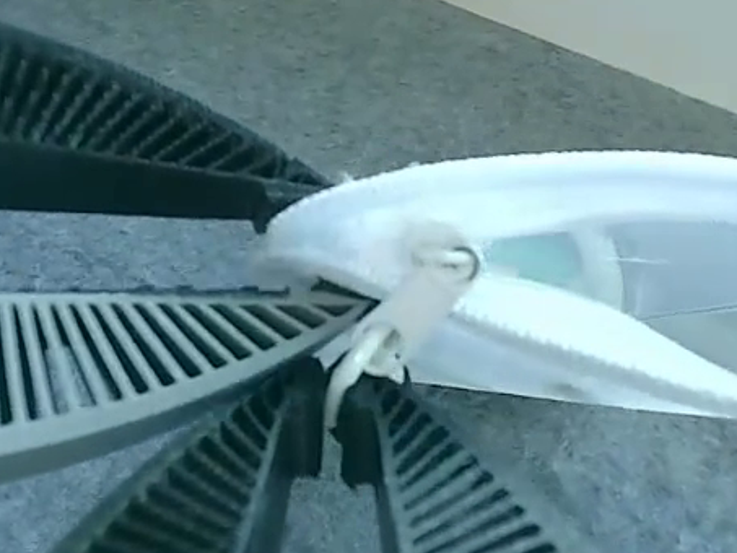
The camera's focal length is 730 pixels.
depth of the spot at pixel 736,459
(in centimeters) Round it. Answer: 29 cm
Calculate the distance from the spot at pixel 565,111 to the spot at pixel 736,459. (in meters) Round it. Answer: 0.25 m
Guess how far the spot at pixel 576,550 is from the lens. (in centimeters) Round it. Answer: 9 cm
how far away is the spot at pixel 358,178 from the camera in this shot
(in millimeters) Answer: 404 mm
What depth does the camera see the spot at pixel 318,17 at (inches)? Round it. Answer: 21 in
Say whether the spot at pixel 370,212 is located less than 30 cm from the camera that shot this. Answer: yes
